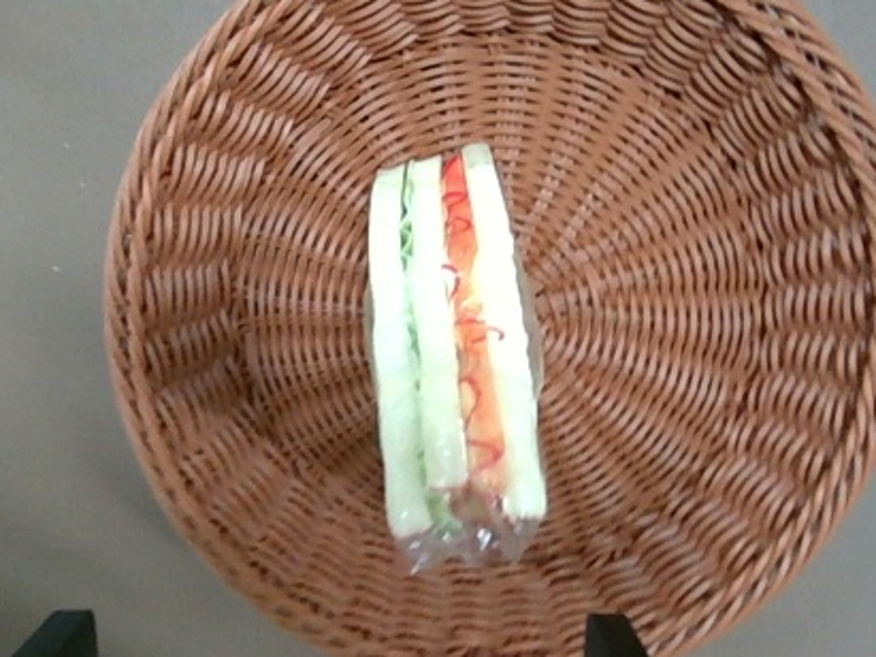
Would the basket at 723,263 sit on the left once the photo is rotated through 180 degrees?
yes
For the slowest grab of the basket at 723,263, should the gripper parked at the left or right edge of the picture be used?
left
